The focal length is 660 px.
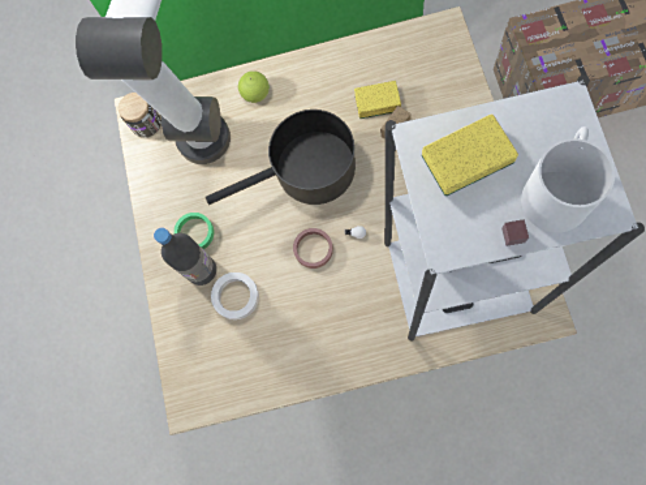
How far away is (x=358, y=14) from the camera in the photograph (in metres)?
2.137

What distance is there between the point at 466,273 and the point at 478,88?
63.8 centimetres

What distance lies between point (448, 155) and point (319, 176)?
0.740 metres

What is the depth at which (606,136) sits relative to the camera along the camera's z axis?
2.470m

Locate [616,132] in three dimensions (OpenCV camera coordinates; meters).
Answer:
(1.084, -0.407, 2.471)

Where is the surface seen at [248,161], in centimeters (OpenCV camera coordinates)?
(-18.7, -20.3, 165.3)

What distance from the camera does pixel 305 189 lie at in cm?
149.9

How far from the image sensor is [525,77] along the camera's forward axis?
224.3 centimetres

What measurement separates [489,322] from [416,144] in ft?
2.237

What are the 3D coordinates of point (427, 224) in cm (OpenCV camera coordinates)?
(14.3, -2.4, 90.9)

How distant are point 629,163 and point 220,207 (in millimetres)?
1600

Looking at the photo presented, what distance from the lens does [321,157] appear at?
163.4 cm

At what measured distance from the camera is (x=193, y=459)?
7.501 feet

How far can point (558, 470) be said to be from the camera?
7.152 feet

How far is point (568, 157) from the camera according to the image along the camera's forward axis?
2.817ft

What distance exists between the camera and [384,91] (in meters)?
1.627

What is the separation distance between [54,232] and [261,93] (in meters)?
1.321
